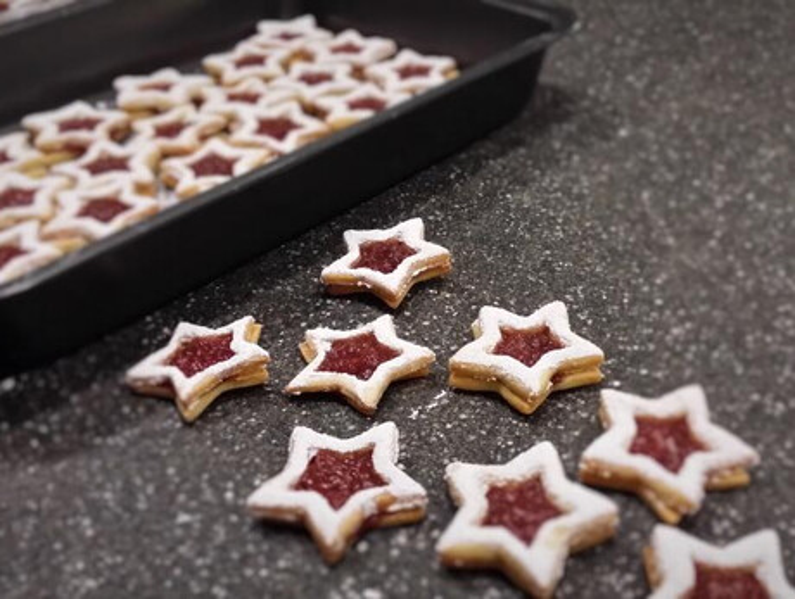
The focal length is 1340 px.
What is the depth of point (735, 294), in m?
0.468
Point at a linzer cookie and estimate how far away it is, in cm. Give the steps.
Location: (341, 487)
Endpoints: (249, 498), (413, 480)
Size in the image = √((413 − 249)² + (498 − 480)²) = 165 px
Real size ≈ 4.7 cm
Depth = focal length × real size ÷ size in the image = 1340 × 4.7 ÷ 165 = 38.2 cm
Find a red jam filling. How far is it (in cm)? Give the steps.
Location: (339, 475)
Endpoints: (296, 482), (374, 470)
Size in the image = √((374 − 296)² + (482 − 470)²) = 79 px
Real size ≈ 2.3 cm
Depth = focal length × real size ÷ size in the image = 1340 × 2.3 ÷ 79 = 39.0 cm
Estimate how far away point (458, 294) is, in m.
0.459
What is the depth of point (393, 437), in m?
0.398
